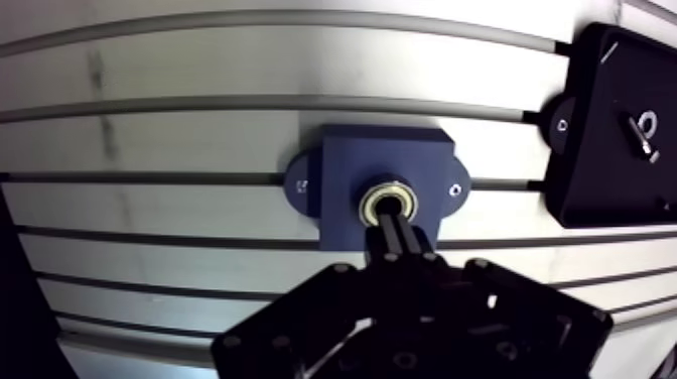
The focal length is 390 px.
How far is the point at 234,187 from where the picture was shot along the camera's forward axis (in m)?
0.25

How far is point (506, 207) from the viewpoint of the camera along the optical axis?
0.845ft

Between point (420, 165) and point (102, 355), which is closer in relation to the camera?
point (420, 165)

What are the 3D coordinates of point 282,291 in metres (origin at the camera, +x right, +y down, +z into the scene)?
(-0.031, 0.075, 0.287)

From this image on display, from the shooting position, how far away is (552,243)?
0.28 metres

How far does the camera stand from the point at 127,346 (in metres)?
0.32

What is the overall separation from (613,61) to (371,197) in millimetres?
199

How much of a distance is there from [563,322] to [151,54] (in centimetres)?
23.8

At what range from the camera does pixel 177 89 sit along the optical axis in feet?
0.70

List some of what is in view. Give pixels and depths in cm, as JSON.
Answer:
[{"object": "dark blue rectangular housing block", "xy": [348, 166], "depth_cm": 21.4}]

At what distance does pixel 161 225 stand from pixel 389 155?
0.538 ft

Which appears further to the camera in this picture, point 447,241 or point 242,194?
point 447,241

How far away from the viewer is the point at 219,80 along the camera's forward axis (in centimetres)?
21.3

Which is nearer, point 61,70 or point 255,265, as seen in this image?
point 61,70

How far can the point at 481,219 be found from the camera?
0.26m

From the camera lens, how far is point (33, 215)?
0.25 m

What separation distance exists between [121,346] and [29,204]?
16.0cm

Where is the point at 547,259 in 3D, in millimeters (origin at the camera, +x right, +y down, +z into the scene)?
(188, 56, 283)
